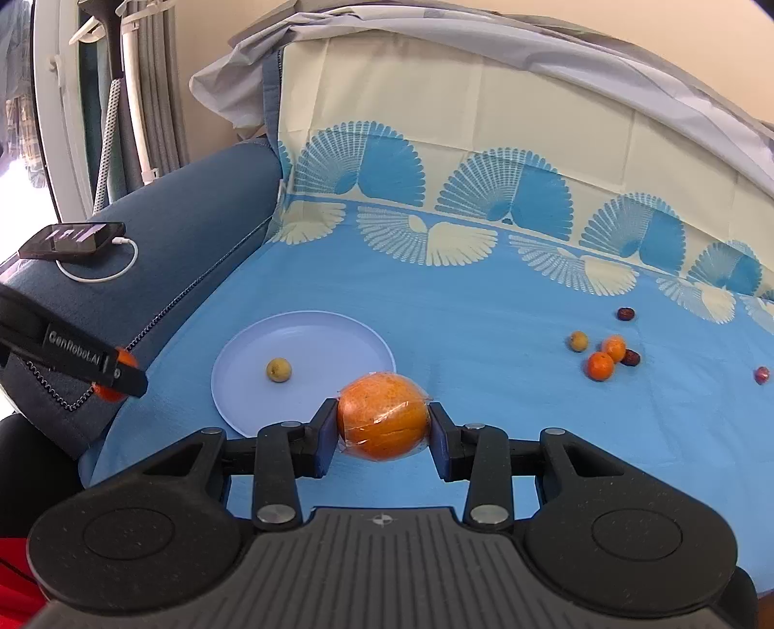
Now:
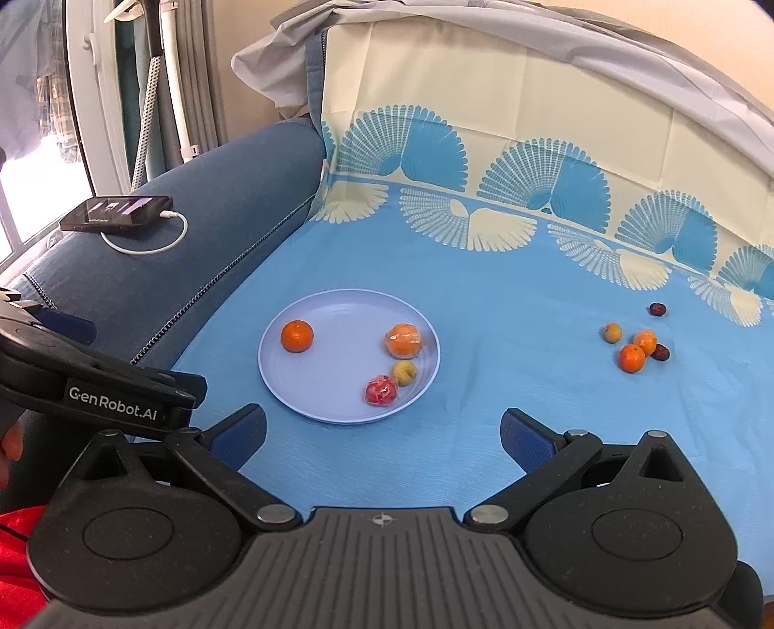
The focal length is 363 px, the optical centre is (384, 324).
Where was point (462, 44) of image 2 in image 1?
[418, 56]
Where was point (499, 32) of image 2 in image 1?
[455, 42]
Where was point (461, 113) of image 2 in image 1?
[417, 127]
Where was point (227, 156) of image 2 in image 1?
[182, 180]
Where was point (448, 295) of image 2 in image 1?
[405, 313]
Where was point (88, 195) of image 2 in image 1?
[52, 220]
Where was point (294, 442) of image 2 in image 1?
hidden
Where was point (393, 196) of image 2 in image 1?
[350, 214]
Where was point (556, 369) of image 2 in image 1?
[519, 383]
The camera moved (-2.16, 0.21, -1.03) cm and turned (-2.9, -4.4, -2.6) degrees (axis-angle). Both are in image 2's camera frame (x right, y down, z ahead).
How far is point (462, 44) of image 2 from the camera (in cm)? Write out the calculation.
Same point in image 1: (418, 56)
Lens distortion: too large to triangulate
Depth ≈ 52.3 cm
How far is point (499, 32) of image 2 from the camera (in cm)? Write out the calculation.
Same point in image 1: (455, 42)
Lens distortion: too large to triangulate
Depth ≈ 47.7 cm
